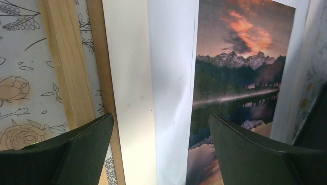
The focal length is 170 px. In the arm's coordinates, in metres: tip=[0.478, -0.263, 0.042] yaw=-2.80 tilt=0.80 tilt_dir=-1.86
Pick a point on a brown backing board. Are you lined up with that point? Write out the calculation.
Brown backing board: at (96, 38)
Where the gripper would land if lowered vertically: (148, 107)
Gap right in the picture ≈ -0.046 m
Gap up in the picture ≈ 0.066 m
Picture right, in the arm's axes = (cos(yaw), sin(yaw)) = (cos(-2.80), sin(-2.80)) = (-0.942, -0.335)
Picture up, in the arm's axes = (-sin(yaw), cos(yaw)) = (0.335, -0.942)
Move = gap right × picture right + gap up × picture up = -0.046 × (-0.942, -0.335) + 0.066 × (0.335, -0.942) = (0.065, -0.047) m
Target = tip + move = (0.478, -0.263) + (0.065, -0.047) = (0.543, -0.310) m
Distance to move = √(0.065² + (-0.047)²) = 0.080 m
Lined up (within 0.02 m)? 0.080 ≥ 0.02, so no
